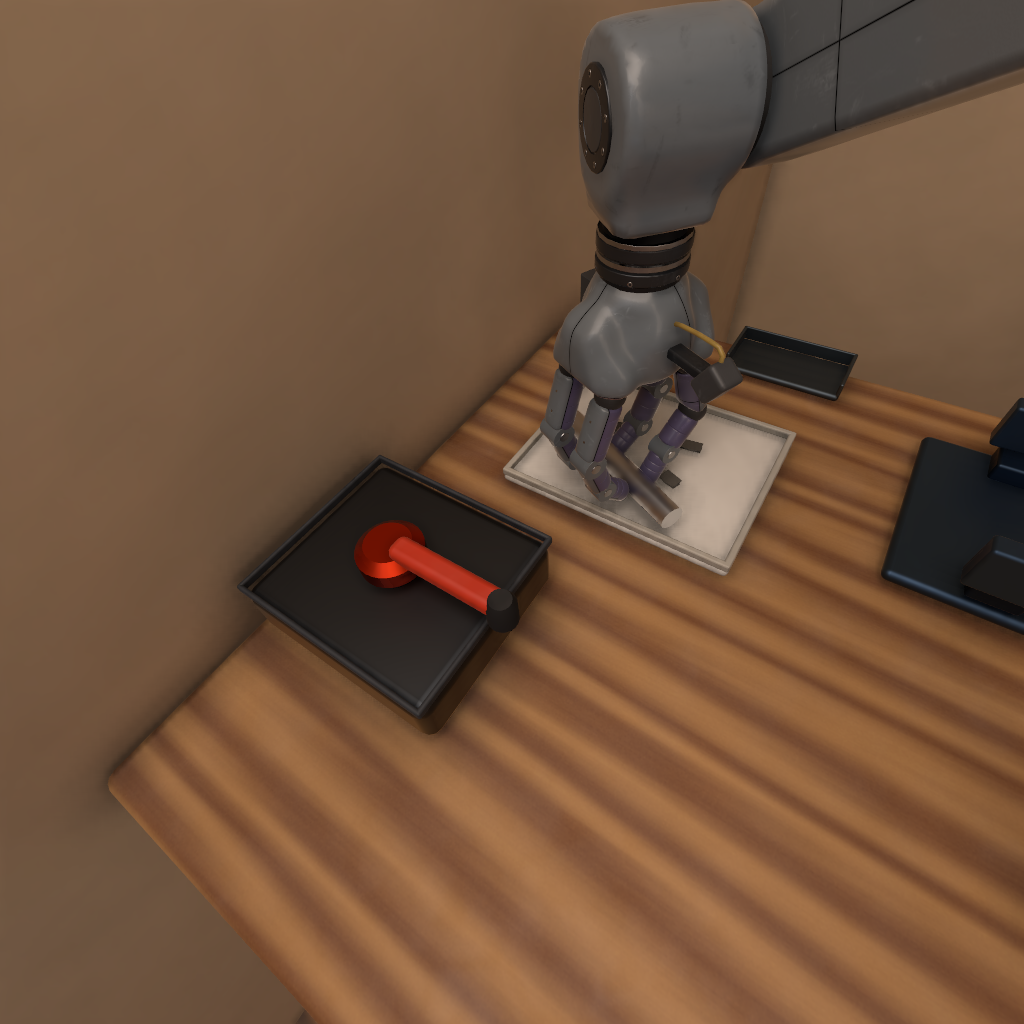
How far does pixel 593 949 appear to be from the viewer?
0.305 meters

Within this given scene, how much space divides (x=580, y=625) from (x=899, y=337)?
1408 mm

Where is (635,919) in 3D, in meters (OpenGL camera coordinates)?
(0.070, -0.233, -0.312)

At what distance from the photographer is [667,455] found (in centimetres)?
46.7

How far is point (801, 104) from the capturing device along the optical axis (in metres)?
0.252

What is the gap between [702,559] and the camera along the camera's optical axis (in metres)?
0.445

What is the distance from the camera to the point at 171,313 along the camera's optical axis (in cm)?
30.5

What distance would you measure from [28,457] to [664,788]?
0.407 metres

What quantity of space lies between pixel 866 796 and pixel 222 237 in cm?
51.2

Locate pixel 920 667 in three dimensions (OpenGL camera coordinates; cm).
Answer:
(29.1, -11.1, -39.0)

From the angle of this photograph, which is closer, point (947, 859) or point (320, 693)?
point (947, 859)

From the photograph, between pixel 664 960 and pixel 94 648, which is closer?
pixel 664 960

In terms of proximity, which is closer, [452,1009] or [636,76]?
[636,76]

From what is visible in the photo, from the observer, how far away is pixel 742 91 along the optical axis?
258 millimetres

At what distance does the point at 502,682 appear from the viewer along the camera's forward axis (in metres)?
0.406

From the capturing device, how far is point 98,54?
0.783ft

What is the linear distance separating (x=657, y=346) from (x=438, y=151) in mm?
236

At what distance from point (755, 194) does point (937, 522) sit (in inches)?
43.31

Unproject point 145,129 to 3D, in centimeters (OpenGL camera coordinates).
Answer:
(-17.6, 18.4, -26.3)

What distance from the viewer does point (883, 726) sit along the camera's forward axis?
36.7 cm

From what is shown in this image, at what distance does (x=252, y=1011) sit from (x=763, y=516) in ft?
3.031

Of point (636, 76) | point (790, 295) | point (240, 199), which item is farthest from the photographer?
point (790, 295)

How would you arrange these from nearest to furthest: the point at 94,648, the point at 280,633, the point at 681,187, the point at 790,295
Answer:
the point at 681,187
the point at 94,648
the point at 280,633
the point at 790,295
